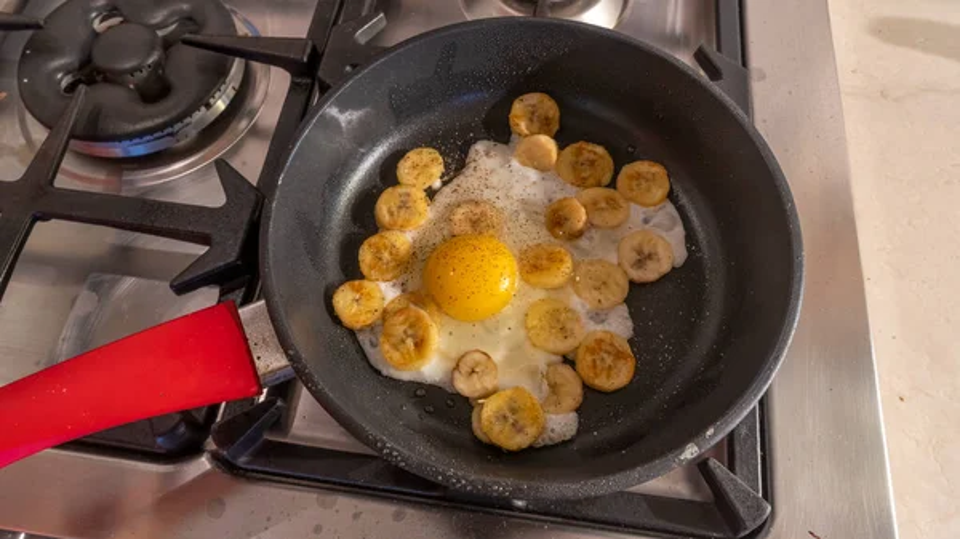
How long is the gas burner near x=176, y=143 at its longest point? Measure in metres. 0.113
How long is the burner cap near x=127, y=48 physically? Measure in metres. 0.037
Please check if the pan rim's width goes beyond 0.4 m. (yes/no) no
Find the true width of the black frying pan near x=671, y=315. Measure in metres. 0.240
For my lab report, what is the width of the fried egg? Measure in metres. 0.137
